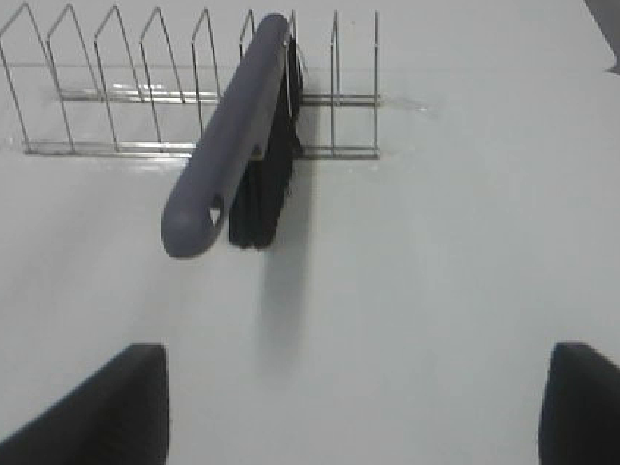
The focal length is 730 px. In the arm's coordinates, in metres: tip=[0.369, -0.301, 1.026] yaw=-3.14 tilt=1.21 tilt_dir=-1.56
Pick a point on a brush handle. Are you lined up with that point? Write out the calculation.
Brush handle: pixel (198, 206)
Going straight down, the gripper lands: below the picture
Error right in the picture ≈ -0.077 m
Error up in the picture ≈ 0.210 m
Picture right, in the arm's axes = (cos(yaw), sin(yaw)) = (cos(-3.14), sin(-3.14)) = (-1.000, -0.002)
Picture up, in the arm's axes = (-sin(yaw), cos(yaw)) = (0.002, -1.000)
Move = error right * picture right + error up * picture up = -0.077 * (-1.000, -0.002) + 0.210 * (0.002, -1.000) = (0.077, -0.210) m
Goal = tip + move = (0.369, -0.301) + (0.077, -0.210) = (0.446, -0.511) m
Length of the move = sqrt(0.077^2 + (-0.210)^2) = 0.224 m
Lined up (within 0.02 m)? 0.224 >= 0.02, so no
